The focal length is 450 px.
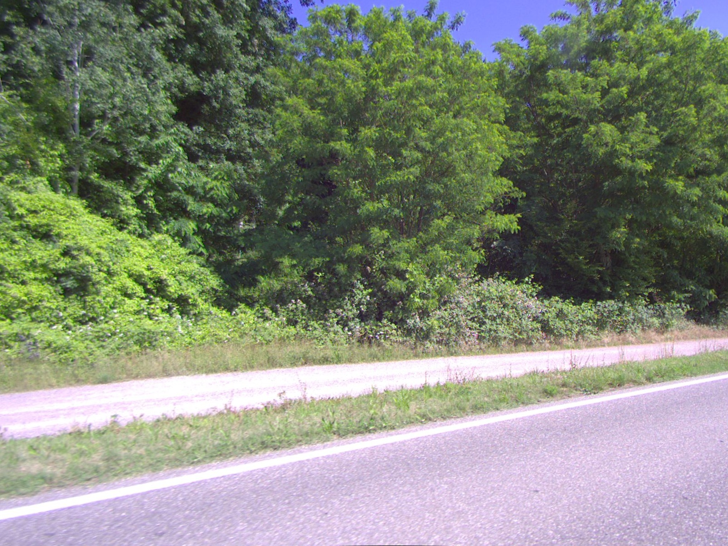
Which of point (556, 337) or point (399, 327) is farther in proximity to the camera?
point (556, 337)

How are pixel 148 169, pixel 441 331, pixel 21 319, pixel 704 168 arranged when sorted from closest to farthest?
pixel 21 319
pixel 441 331
pixel 148 169
pixel 704 168

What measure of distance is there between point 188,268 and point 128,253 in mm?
1577

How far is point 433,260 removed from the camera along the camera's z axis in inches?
509

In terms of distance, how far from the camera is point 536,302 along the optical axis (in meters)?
14.6

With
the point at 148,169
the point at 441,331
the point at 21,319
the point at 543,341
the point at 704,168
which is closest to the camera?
the point at 21,319

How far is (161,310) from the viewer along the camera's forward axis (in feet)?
40.7

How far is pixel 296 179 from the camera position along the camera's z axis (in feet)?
48.3

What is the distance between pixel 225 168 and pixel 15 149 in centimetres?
640

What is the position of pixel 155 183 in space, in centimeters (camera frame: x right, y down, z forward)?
(-706, -293, 1584)

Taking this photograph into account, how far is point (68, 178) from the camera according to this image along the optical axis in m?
13.1

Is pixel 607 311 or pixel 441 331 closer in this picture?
pixel 441 331

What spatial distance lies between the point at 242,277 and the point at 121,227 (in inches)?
195

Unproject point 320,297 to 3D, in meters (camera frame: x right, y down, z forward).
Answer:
(-1.25, 0.70, 13.28)

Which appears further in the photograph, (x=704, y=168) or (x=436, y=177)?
(x=704, y=168)

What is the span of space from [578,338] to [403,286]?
20.6 ft

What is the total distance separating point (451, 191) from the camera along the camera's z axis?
13408mm

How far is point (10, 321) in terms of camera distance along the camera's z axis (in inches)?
377

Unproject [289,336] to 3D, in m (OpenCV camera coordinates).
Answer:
(-1.95, 1.63, 11.99)

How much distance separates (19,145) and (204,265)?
5169mm

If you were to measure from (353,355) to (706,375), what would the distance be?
22.3 feet

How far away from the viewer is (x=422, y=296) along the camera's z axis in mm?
11799

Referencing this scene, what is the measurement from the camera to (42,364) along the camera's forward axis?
28.0 ft
